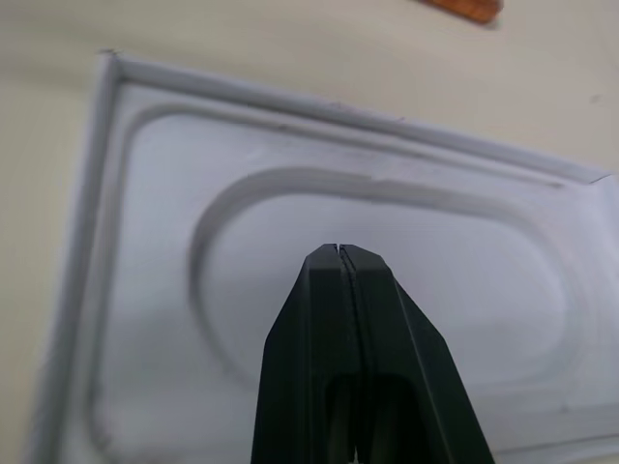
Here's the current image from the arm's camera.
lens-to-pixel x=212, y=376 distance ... 0.08 m.
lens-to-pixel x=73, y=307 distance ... 0.08 m.
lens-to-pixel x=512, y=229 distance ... 0.14 m.
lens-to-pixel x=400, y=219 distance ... 0.12 m.
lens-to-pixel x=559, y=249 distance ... 0.14 m.
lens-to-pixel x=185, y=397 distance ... 0.08 m.
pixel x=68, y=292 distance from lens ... 0.08 m.
